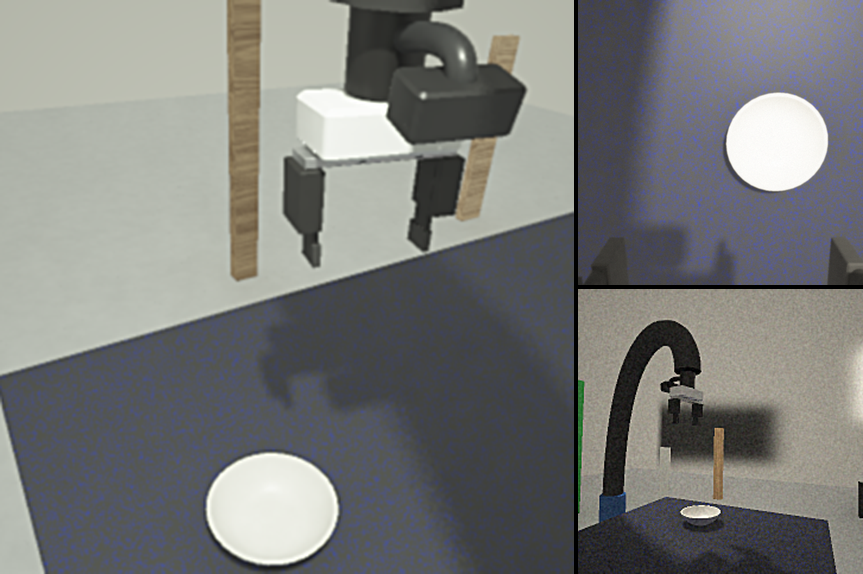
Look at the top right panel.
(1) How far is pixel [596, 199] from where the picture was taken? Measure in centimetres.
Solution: around 40 cm
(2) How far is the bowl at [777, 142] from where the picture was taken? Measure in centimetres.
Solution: around 37 cm
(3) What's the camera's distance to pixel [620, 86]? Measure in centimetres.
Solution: around 36 cm
